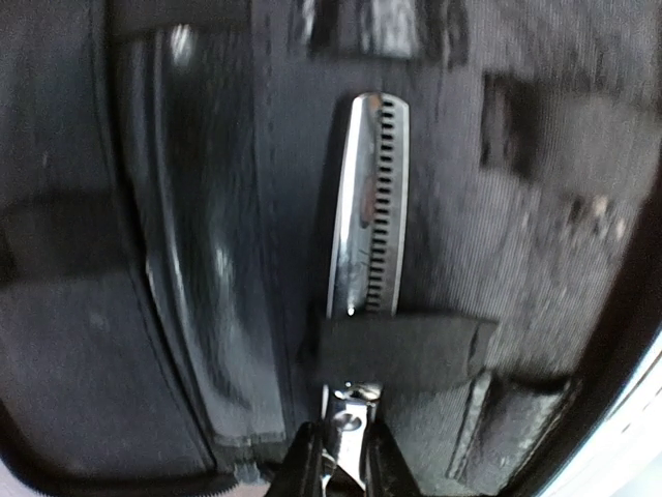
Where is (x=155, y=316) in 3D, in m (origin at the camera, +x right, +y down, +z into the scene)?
(-0.045, 0.014, 0.077)

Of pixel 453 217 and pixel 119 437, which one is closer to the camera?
pixel 453 217

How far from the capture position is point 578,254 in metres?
0.071

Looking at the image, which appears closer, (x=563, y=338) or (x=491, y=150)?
(x=491, y=150)

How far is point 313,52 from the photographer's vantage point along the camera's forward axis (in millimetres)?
55

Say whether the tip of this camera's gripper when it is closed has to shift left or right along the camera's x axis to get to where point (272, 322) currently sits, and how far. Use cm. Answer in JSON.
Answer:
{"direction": "left", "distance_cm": 1.7}

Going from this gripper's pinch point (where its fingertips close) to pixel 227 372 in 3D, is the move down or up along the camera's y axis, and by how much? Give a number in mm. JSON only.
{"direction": "up", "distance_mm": 22}

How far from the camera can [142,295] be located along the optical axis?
0.240 ft

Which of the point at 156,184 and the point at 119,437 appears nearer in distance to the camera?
the point at 156,184

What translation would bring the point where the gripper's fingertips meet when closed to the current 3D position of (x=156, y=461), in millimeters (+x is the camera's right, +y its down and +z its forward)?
(-67, 20, 6)

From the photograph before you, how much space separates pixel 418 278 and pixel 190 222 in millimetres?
50

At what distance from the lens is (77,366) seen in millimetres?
75

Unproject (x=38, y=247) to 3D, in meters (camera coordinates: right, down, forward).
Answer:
(-0.068, -0.002, 0.058)

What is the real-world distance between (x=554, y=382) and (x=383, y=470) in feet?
0.209

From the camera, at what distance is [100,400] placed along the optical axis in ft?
0.271

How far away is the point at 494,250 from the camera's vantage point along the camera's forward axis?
7.1 cm

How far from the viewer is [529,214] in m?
0.067

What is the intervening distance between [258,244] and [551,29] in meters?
0.076

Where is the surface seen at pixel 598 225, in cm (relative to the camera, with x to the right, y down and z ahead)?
(6.2, -0.8, 6.8)

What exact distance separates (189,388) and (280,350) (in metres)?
0.031

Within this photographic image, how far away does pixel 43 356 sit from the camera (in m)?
0.070

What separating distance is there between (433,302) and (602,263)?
4.8 cm

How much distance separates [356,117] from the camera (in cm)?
5.9

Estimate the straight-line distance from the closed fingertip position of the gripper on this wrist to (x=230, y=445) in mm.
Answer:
41

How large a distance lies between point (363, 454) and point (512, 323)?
0.049 meters
